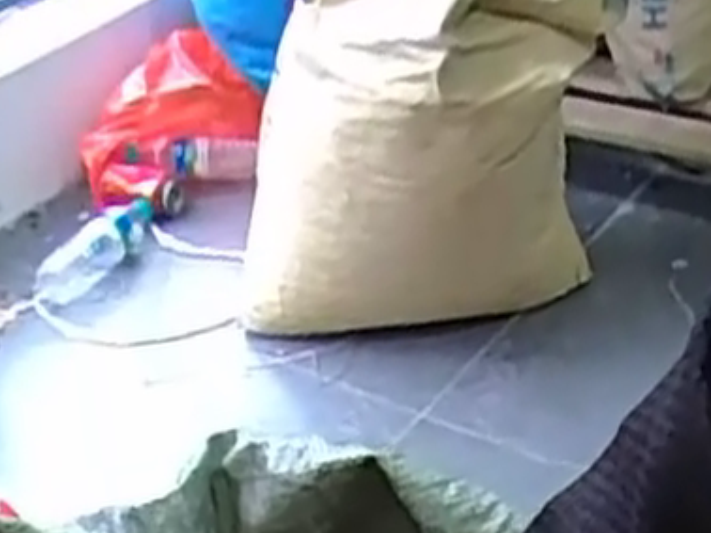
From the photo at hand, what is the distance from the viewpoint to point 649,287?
1.680 meters

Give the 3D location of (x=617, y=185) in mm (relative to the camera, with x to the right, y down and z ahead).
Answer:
(363, -112, 1834)

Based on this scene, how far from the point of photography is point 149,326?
1.702 m

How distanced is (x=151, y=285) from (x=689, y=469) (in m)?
1.529

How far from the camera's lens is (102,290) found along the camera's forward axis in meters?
1.772

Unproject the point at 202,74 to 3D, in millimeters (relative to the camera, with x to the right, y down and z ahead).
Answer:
(-213, -267, 1892)

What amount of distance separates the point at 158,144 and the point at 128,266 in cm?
19.0

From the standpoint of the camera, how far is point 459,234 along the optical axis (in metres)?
1.485

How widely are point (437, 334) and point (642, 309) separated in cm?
26.9

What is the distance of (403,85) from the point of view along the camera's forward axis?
52.26 inches

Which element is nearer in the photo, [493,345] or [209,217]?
[493,345]

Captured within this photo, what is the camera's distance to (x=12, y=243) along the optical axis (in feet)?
6.141

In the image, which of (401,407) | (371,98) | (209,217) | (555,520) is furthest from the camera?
(209,217)

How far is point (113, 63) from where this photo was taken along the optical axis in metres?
1.795

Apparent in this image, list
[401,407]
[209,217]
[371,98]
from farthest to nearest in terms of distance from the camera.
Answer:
1. [209,217]
2. [401,407]
3. [371,98]

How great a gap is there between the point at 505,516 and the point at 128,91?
1.382 metres

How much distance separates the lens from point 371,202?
1.494 meters

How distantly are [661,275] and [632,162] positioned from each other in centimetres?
20.5

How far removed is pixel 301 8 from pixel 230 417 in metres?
0.576

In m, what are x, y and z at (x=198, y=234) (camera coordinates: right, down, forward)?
(-0.217, -0.044, 1.872)

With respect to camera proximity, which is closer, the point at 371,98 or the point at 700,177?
the point at 371,98

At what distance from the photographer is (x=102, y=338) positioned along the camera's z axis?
68.52 inches

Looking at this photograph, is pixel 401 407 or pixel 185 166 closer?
pixel 401 407
